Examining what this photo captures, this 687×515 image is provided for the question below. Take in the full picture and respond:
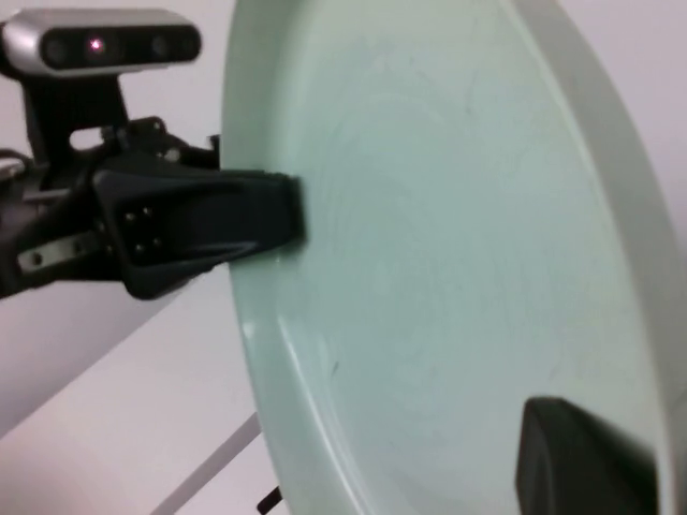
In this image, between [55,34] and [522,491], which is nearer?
[522,491]

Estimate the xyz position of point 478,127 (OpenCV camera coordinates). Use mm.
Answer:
(28, -26, 124)

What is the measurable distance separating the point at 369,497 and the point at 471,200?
0.115 metres

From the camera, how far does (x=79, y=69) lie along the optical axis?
21.9 centimetres

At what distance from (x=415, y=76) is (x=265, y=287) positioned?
4.92 inches

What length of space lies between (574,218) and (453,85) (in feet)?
0.134

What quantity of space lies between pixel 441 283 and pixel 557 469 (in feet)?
0.223

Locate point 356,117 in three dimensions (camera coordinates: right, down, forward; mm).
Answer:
(6, -39, 172)

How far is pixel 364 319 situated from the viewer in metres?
0.197

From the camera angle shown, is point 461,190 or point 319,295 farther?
point 319,295

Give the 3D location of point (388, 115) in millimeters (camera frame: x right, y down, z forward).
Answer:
(13, -36, 157)

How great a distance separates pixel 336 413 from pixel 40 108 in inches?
5.84

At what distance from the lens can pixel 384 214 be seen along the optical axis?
172mm

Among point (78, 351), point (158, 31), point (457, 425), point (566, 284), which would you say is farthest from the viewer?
point (78, 351)

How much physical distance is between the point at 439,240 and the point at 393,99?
0.117 ft

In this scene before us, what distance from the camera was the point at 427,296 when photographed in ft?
0.522

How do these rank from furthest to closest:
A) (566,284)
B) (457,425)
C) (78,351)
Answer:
(78,351)
(457,425)
(566,284)

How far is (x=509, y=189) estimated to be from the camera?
0.389 feet

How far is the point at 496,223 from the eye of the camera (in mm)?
125

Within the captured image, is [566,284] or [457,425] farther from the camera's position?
[457,425]

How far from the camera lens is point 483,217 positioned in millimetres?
129

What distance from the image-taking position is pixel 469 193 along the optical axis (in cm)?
13.2

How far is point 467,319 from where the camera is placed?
144 millimetres
